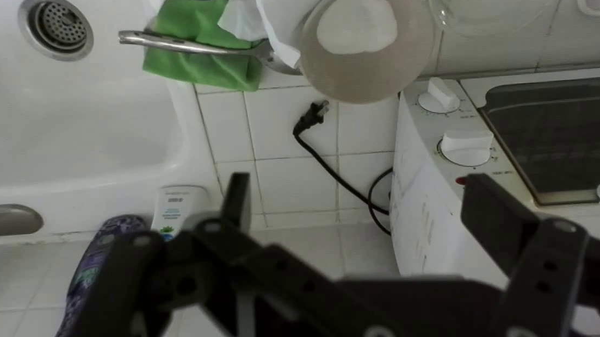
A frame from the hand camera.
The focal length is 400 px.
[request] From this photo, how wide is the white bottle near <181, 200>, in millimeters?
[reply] 83 millimeters.
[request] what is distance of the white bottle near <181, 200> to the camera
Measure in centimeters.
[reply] 55.1 centimeters.
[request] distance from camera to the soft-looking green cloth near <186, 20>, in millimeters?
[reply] 412 millimeters.
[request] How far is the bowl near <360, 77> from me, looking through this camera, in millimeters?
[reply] 422 millimeters.
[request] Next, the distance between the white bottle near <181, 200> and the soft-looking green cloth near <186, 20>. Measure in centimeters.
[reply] 25.2 centimeters.
